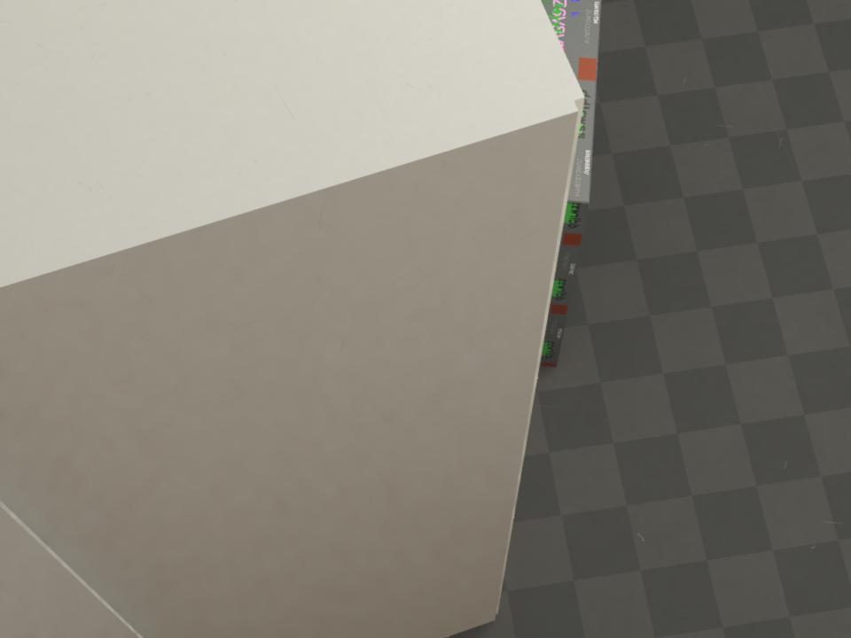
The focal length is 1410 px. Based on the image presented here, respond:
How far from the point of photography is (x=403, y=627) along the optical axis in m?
0.963

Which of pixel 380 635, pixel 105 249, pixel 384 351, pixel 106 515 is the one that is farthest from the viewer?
pixel 380 635

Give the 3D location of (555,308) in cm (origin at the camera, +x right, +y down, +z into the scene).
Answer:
(9.5, -0.7, 102.5)

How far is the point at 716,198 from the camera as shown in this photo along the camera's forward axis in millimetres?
1190

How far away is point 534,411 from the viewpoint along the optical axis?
3.662 feet

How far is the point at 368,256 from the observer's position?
1.422 feet

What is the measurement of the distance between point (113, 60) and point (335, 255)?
0.282 feet

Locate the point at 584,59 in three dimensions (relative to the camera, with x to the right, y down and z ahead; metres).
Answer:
(0.103, -0.169, 0.916)

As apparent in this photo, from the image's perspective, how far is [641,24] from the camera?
4.135ft

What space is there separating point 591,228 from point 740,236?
124 mm

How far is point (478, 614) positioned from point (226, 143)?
67.5 centimetres

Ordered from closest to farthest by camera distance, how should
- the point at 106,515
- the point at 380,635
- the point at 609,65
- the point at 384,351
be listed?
the point at 384,351 → the point at 106,515 → the point at 380,635 → the point at 609,65

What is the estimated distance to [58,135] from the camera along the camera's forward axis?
15.56 inches

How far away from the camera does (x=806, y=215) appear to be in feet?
3.879

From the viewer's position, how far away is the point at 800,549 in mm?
1069

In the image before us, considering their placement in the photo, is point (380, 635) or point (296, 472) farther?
point (380, 635)

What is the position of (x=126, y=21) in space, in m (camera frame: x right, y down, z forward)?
(-0.087, -0.087, 0.410)

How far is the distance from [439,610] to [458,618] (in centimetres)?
5.2

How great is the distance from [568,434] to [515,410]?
0.498 metres

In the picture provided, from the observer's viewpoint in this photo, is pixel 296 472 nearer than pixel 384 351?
No

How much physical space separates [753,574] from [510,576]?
18.4cm

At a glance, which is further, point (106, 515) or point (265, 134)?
point (106, 515)

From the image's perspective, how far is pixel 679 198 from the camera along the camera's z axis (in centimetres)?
119.0
